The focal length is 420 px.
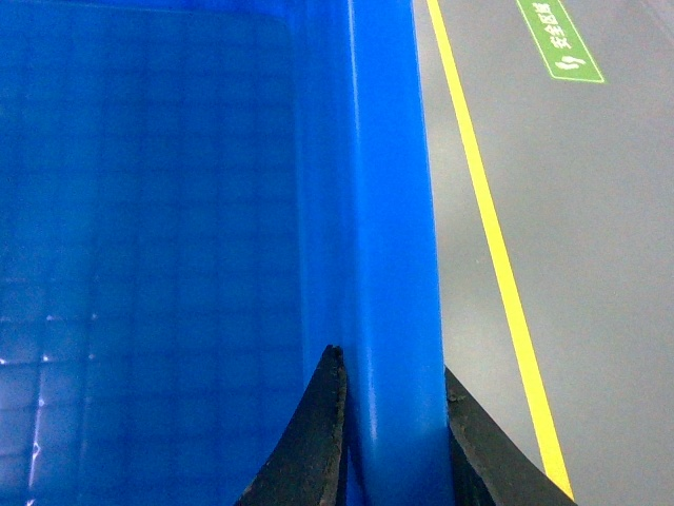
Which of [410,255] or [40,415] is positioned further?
[40,415]

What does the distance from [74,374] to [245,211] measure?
11.9 cm

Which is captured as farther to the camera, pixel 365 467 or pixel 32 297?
pixel 32 297

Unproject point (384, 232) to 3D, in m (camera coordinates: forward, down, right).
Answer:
(0.078, -0.005, 0.007)

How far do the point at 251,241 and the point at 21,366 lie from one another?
0.127 meters

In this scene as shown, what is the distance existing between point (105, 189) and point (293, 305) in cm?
12.1

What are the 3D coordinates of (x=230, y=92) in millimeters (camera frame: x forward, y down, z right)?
(257, -104, -70)

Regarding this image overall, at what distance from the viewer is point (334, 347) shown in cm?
9.2

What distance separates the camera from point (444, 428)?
0.072m

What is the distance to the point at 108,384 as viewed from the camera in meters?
0.207

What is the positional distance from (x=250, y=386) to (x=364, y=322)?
0.175 m

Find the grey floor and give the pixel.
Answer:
(589, 263)

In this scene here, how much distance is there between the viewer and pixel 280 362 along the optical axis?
23.2cm

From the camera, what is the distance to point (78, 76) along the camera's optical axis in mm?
246

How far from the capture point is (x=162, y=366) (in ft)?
0.693

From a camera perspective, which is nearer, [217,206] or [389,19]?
[389,19]

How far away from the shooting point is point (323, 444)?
0.216ft

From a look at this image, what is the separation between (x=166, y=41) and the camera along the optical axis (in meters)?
0.261
